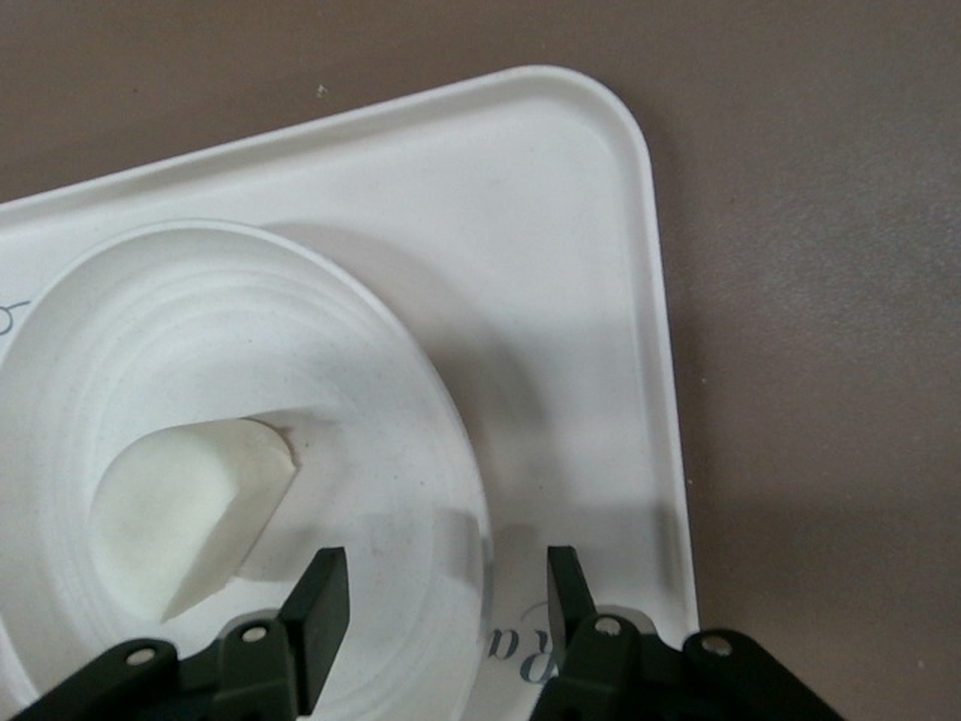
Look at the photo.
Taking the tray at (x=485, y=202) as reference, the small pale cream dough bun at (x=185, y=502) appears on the left side in the photo.
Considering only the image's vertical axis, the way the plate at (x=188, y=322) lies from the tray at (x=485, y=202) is down.
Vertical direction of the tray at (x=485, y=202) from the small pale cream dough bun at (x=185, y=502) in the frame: up
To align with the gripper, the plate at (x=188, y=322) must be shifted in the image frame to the right.
